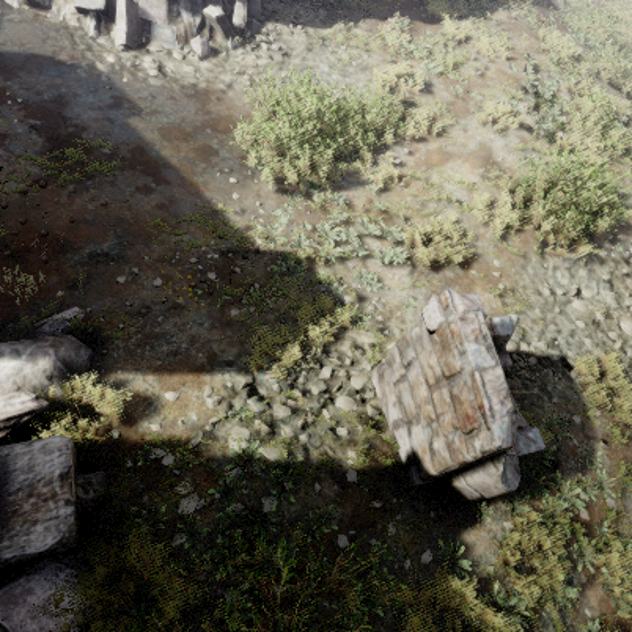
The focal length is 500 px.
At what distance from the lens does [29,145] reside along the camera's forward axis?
6.91m

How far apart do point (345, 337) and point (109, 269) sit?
9.20 feet

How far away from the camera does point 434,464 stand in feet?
14.8

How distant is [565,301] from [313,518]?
4580 mm

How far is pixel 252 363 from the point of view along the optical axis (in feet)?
18.1

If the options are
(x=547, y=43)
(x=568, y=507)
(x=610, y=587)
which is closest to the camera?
(x=610, y=587)

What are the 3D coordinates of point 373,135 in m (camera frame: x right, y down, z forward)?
(0.96, -2.95, 8.02)

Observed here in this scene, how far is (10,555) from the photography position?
12.6 ft

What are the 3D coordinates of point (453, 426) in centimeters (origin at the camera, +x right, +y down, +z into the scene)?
(116, 92, 413)

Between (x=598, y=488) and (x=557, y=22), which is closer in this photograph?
(x=598, y=488)

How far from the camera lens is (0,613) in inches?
153

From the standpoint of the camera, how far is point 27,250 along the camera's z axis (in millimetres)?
6052

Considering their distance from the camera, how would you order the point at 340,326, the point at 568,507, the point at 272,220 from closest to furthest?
the point at 568,507
the point at 340,326
the point at 272,220

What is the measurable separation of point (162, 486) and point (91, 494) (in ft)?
1.78

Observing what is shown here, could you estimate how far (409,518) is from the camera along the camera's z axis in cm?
482

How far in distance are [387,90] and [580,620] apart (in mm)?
8285

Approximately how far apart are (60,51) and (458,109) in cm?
653

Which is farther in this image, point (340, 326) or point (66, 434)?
point (340, 326)

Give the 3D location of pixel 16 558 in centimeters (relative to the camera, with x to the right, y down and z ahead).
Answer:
(-200, 164, 387)

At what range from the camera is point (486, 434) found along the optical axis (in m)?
3.69

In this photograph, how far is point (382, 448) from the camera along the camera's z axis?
5.21 m

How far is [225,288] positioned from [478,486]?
3527 millimetres

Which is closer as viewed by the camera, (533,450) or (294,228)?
(533,450)
